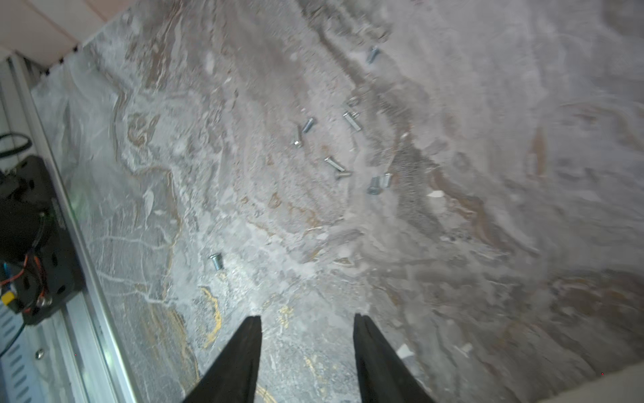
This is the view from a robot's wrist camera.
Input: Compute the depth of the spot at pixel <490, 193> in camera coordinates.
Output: 207 millimetres
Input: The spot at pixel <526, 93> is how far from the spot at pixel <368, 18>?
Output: 185 millimetres
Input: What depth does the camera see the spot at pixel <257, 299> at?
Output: 221 millimetres
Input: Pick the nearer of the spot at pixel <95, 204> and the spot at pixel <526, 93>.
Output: The spot at pixel <526, 93>
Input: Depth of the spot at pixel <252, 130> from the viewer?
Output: 265 millimetres
